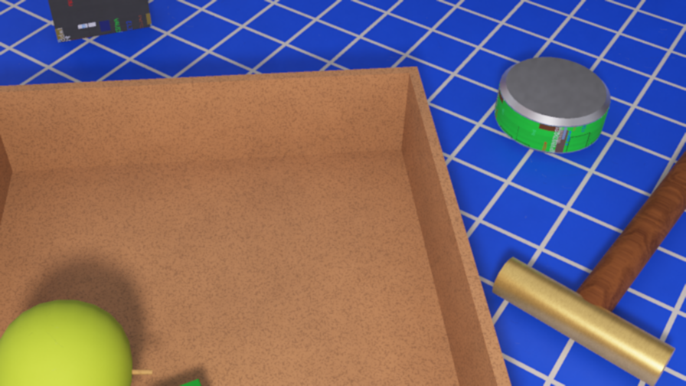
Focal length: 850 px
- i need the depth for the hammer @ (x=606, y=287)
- 0.531 m
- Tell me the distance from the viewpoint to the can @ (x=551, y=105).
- 0.642 m
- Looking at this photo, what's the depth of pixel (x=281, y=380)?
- 0.503 m
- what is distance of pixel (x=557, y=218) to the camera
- 0.607 m
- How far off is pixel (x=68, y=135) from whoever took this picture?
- 0.603 m
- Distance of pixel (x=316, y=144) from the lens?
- 0.637 m
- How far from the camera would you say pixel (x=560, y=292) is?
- 0.526 m
